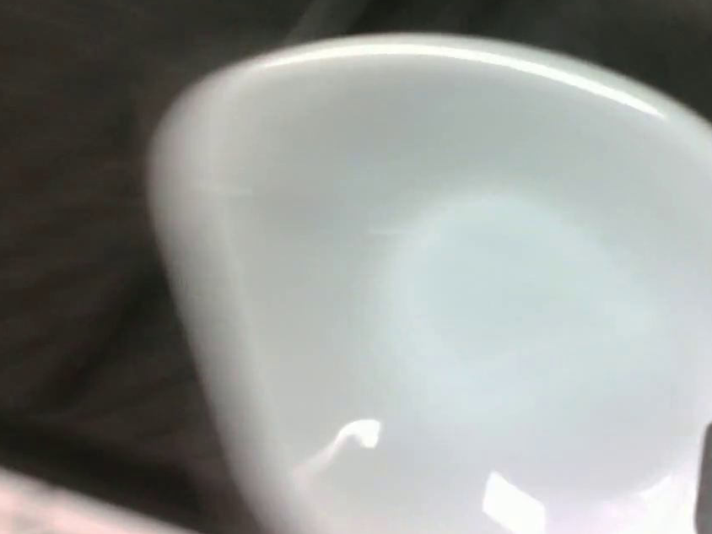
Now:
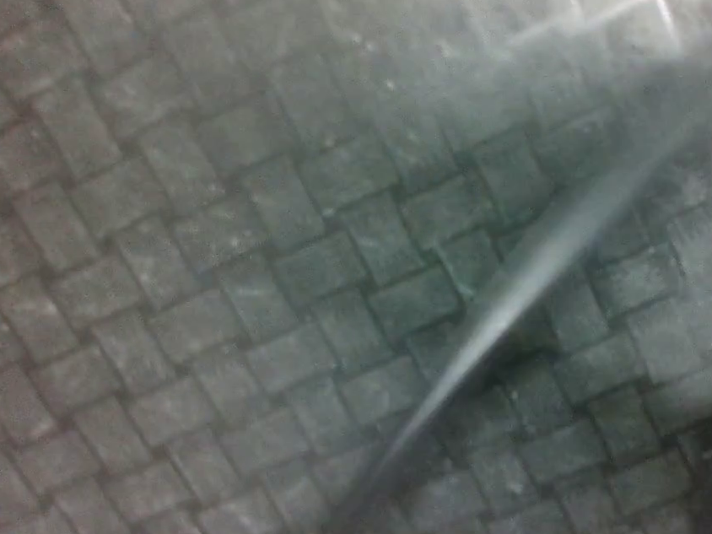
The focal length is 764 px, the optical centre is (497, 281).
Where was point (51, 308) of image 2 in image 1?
out of view
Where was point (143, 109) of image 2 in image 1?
out of view
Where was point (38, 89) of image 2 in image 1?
out of view
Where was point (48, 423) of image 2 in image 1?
out of view
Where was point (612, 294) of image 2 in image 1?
out of view
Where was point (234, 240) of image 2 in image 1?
out of view
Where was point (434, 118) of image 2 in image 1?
out of view
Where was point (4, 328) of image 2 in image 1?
out of view
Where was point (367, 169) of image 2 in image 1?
out of view
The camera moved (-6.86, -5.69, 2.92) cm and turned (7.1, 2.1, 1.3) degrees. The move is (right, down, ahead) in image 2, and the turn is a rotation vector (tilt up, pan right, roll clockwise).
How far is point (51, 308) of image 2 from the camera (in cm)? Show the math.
Same point in image 1: out of view, so can't triangulate
Depth ≈ 11.4 cm
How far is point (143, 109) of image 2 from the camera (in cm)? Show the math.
Same point in image 1: out of view, so can't triangulate
Depth ≈ 10.7 cm
